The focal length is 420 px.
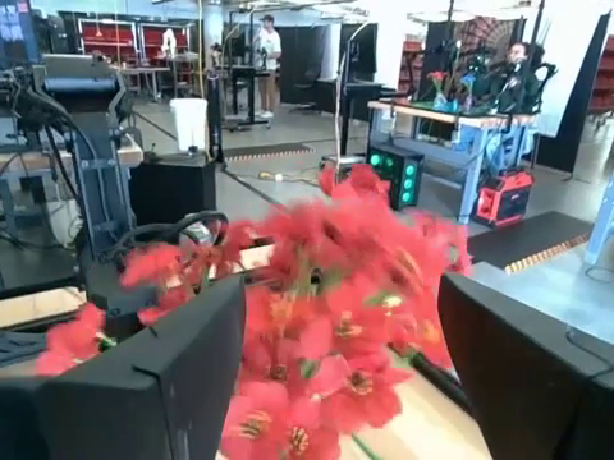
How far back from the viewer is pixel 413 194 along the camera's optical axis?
11.878ft

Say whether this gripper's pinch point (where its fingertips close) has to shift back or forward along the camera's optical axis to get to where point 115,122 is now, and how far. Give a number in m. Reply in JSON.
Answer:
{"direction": "forward", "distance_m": 0.340}

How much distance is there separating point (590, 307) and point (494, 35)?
2615 millimetres

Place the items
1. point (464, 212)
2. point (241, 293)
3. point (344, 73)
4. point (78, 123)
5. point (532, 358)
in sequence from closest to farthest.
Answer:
point (532, 358) → point (241, 293) → point (78, 123) → point (464, 212) → point (344, 73)

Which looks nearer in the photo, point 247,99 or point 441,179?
point 441,179

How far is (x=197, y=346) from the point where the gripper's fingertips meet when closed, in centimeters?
4.7

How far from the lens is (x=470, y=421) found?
52.2cm

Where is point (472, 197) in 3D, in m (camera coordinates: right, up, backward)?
(1.326, 0.262, -3.356)

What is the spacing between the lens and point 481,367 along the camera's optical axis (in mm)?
87

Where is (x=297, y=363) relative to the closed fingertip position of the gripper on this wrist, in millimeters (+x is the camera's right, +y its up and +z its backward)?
(-12, -39, -69)

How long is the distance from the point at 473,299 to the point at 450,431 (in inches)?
19.47

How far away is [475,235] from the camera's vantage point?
10.422 feet

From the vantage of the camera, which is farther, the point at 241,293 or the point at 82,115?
the point at 82,115

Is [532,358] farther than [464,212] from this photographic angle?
No

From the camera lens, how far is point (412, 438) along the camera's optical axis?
1.620 ft

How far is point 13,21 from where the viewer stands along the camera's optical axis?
104.34 inches

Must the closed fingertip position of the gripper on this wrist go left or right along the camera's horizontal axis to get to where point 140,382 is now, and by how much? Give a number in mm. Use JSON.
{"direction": "left", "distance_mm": 31}

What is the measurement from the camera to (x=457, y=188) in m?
3.856

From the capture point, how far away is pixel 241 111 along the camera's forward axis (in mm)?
5389

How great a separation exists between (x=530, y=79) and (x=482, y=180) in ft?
3.086

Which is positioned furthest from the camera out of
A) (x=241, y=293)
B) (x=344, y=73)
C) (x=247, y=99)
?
(x=247, y=99)

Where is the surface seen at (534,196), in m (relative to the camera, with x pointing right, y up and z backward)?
(2.184, 0.327, -4.030)

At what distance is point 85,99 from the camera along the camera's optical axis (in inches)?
17.74

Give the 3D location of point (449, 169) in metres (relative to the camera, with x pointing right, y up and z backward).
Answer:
(1.244, 0.532, -3.654)

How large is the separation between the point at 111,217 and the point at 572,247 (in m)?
3.425

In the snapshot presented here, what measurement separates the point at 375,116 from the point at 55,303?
11.934 ft

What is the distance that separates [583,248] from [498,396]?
360.7 centimetres
